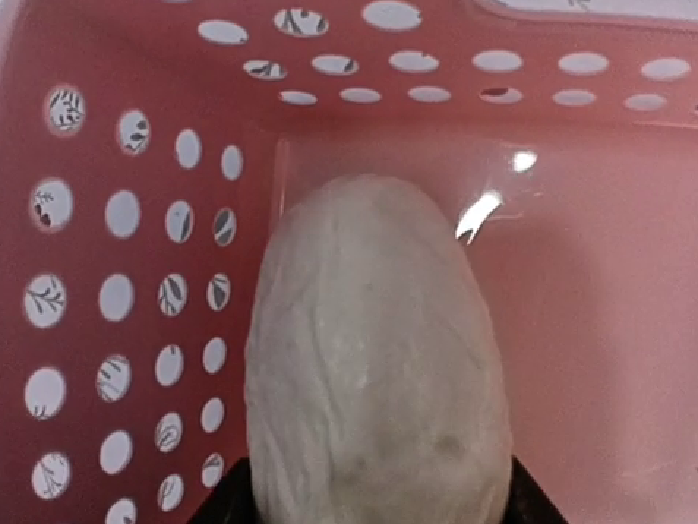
The distance between the lens and the point at (227, 171) is 11.0 centimetres.
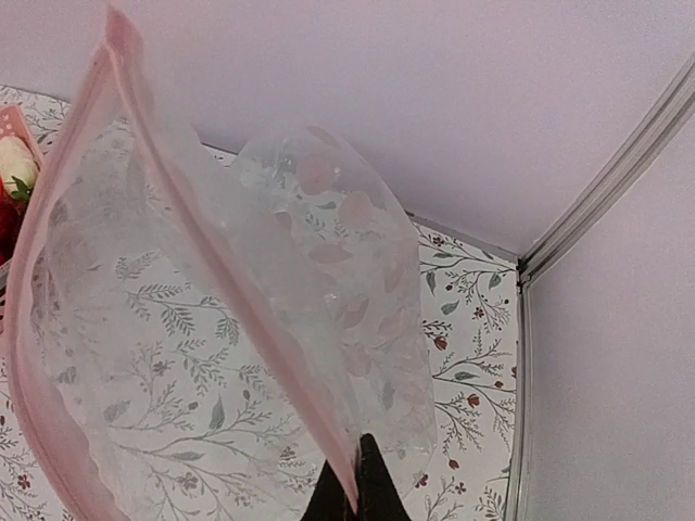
The distance between the lens and the point at (432, 475) is 30.5 centimetres.
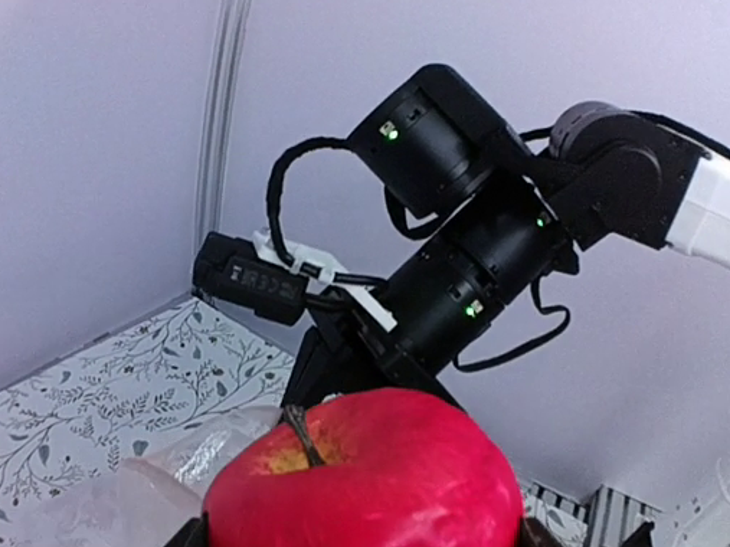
The distance between the lens and the point at (0, 337) is 50.5 centimetres.
